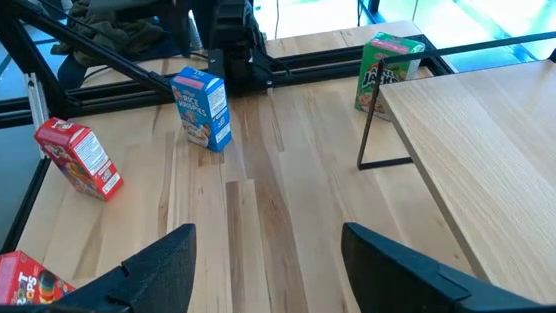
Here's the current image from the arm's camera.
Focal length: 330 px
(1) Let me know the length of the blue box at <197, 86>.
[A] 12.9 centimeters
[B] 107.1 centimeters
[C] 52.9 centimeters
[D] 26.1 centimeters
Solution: A
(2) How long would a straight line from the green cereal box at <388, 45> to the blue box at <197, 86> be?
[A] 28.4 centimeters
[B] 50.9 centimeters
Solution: A
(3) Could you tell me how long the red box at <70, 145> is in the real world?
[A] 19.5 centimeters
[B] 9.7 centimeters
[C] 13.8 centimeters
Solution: C
